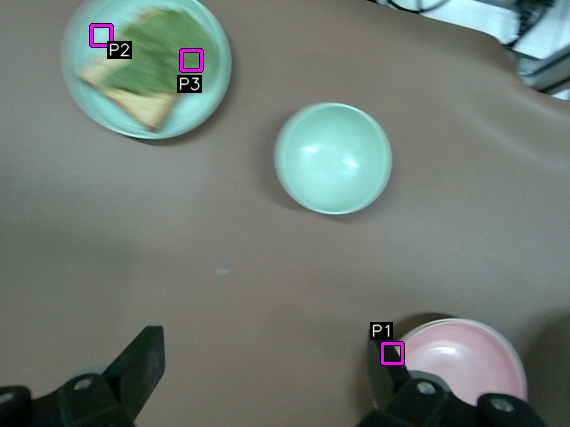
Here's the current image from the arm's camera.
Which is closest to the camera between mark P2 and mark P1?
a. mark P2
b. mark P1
b. mark P1
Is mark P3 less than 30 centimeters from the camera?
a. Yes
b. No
b. No
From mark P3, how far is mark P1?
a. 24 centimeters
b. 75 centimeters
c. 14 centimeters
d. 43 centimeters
d. 43 centimeters
